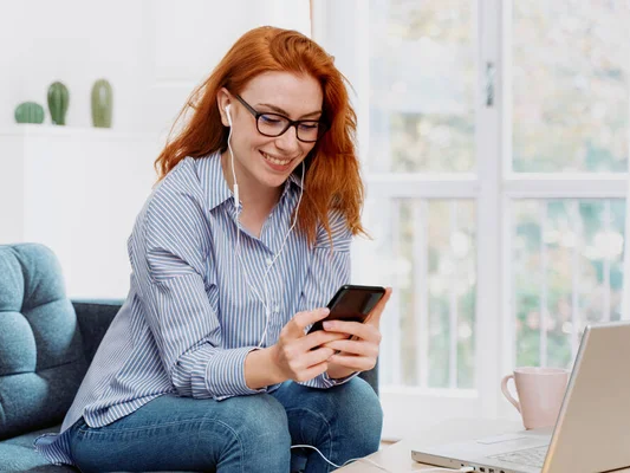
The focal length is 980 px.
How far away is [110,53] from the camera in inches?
160

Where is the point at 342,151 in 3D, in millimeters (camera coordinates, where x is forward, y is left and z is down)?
(2039, -57, -176)

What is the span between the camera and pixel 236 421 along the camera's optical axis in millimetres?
1634

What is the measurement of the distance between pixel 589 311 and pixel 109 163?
1.95 m

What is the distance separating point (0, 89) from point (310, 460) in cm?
235

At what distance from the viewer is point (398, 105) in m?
3.84

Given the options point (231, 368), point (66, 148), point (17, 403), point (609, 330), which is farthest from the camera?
point (66, 148)

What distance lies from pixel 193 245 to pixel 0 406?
61 centimetres

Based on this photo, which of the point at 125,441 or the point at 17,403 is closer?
the point at 125,441

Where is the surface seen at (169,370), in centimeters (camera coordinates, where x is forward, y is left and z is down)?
(175, 26, 24)

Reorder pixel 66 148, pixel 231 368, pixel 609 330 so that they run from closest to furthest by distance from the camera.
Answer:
pixel 609 330, pixel 231 368, pixel 66 148

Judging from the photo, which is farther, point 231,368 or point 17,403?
point 17,403

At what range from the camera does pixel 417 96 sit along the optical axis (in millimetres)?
3825

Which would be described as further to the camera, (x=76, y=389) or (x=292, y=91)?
(x=76, y=389)

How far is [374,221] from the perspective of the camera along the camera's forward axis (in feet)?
13.1

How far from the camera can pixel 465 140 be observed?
3.76m

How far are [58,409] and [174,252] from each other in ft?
2.19

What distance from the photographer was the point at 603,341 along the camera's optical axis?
1.19m

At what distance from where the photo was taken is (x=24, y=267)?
2.28 m

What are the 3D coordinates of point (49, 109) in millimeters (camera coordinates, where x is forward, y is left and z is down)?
(3749, 1018, -486)

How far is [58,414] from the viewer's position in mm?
2235

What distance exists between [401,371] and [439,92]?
1.18 metres

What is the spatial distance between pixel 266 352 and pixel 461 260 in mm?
2433
